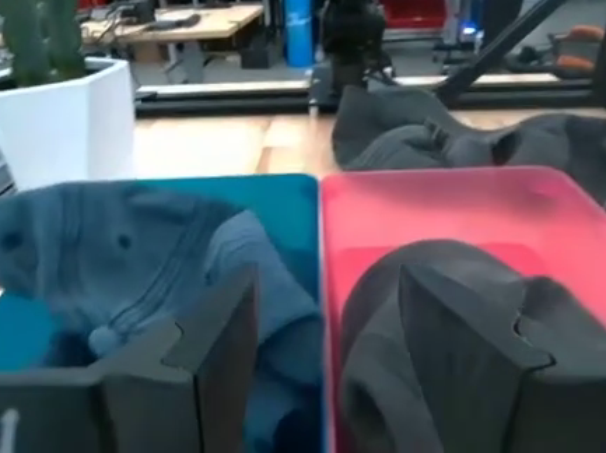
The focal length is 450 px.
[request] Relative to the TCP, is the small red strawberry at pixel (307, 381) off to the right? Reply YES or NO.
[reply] I can't see the small red strawberry here.
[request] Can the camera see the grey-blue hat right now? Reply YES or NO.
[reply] YES
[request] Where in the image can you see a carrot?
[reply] I don't see a carrot.
